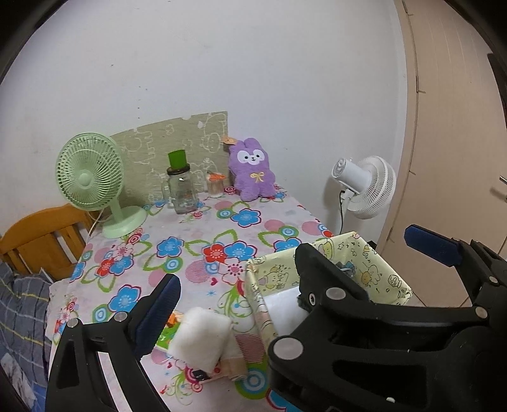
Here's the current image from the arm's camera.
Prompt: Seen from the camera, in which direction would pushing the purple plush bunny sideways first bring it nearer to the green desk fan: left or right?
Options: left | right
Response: left

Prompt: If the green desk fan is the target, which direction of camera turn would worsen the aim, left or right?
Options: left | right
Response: right

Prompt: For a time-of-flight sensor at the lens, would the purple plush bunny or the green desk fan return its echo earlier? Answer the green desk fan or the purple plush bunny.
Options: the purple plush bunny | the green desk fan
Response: the green desk fan

